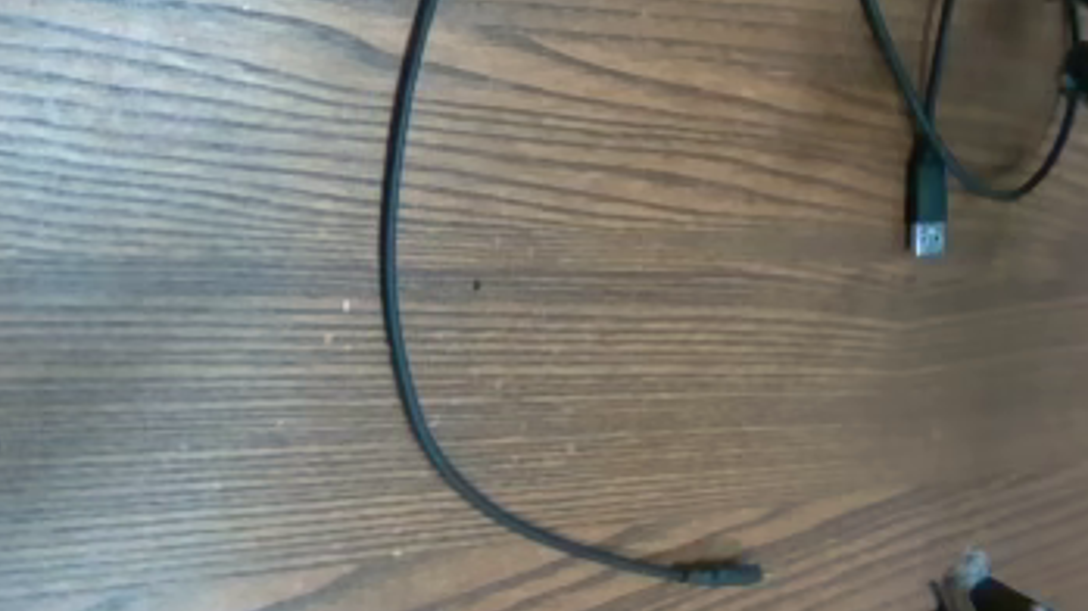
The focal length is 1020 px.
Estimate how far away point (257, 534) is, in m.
0.29
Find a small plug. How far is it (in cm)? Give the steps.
Position in the image: (924, 169)
Endpoints: (927, 144), (927, 257)
Size in pixels = 257 - 144 = 113 px
Physical size ≈ 4.6 cm
Depth = focal length * physical size / size in pixels = 1020 * 4.6 / 113 = 41.5 cm
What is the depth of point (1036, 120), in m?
0.45
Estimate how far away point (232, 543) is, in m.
0.29
